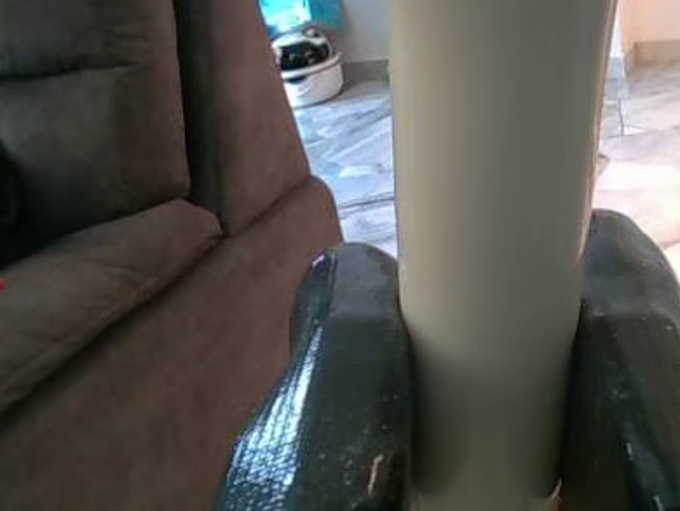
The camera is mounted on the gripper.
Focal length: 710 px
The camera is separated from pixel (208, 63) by 90.3 centimeters.
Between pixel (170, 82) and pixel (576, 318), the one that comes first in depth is pixel (576, 318).
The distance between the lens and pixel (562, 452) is 8.0 centimeters.
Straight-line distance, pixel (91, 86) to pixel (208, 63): 13.9 centimeters.
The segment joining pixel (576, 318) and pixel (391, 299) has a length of 2.0 centimeters.
